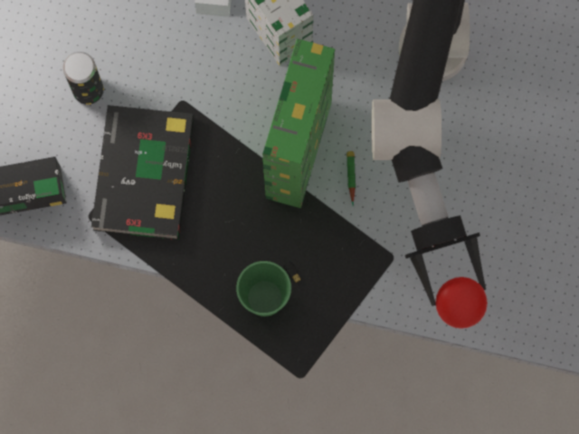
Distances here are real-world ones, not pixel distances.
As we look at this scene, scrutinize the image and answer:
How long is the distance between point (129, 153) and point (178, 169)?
8.5cm

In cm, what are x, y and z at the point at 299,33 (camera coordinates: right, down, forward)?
(1.7, -29.8, 296.7)

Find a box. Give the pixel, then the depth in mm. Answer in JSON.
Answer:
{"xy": [298, 123], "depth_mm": 2737}

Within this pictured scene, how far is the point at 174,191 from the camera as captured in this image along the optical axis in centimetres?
299.4

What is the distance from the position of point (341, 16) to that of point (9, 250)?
97.7 cm

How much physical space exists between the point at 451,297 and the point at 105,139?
718mm

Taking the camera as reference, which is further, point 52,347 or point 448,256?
point 52,347

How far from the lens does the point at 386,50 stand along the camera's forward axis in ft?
10.086

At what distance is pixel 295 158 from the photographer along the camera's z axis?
2.725 metres

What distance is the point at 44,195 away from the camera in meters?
2.951

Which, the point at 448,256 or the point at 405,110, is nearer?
the point at 405,110

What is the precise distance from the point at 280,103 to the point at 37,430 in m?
1.157

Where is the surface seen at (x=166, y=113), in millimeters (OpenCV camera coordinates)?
(-204, -171, 3022)

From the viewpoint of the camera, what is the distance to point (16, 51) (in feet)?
10.095

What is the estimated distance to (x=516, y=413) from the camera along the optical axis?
11.862 ft

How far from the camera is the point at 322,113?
2891 millimetres

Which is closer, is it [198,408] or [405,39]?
[405,39]

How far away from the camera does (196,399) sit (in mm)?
3625

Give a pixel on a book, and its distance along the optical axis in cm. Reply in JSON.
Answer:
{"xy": [142, 172], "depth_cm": 300.1}
